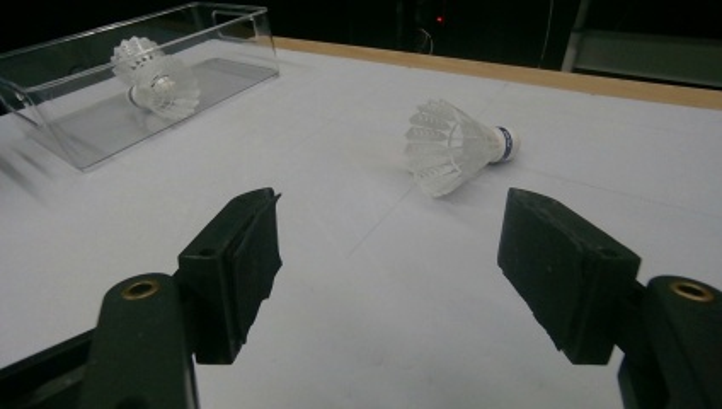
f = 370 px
How far is the surface at [203, 249] to the surface at [411, 169]?
=> 8.6 inches
distance from camera to the surface at [411, 169]?
=> 10.8 inches
Let me know whether the surface at [80, 328] is farther from the camera than 3.7 inches.
=> yes
Order the surface at [203, 249] and the surface at [583, 140] by distance to the camera: which is closest?
=> the surface at [203, 249]
I'd like the distance from the camera to the surface at [511, 300].
=> 7.3 inches
What's the range from the camera to the surface at [356, 193]?
=> 10.4 inches
distance camera the surface at [281, 311]
=> 7.6 inches
